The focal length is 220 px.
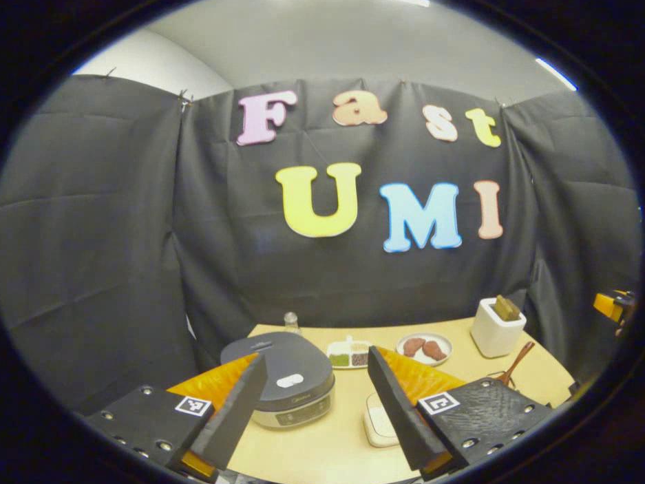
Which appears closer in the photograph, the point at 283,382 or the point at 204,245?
the point at 283,382

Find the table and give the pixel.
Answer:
[316, 451]

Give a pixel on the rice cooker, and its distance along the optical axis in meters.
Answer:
(286, 386), 0.357 meters

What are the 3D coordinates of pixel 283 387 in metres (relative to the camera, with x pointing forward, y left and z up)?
(0.354, 0.079, -0.338)

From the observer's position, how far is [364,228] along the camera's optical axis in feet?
3.089

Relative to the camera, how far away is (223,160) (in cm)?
94.3

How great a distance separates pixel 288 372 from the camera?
0.412m

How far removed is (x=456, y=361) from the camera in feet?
1.826

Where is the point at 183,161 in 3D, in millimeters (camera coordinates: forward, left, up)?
(920, 726, 495)

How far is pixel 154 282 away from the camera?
76.9cm

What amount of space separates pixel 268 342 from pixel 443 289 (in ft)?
2.764

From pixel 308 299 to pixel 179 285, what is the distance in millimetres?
652

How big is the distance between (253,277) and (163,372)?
0.734 m

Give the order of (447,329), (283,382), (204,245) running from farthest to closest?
(204,245) → (447,329) → (283,382)

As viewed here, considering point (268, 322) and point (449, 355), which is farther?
point (268, 322)

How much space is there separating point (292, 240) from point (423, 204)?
61.8cm

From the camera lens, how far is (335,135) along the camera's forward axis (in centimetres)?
91.1

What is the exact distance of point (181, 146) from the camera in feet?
3.008

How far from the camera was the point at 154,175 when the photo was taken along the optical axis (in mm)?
795
